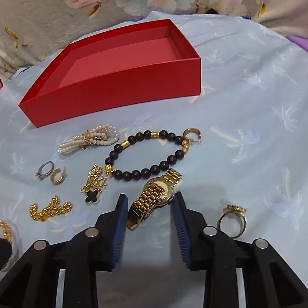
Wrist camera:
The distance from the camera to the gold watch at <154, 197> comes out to 0.122 m.
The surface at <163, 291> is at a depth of 0.088 m.
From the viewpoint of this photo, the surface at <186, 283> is 0.089 m away.
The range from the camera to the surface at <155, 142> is 0.165 m.
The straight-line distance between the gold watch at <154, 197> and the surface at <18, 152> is 0.211 m.
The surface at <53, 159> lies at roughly 0.174 m from the camera.
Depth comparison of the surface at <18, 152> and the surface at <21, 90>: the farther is the surface at <21, 90>.
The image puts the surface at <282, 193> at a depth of 0.111 m.
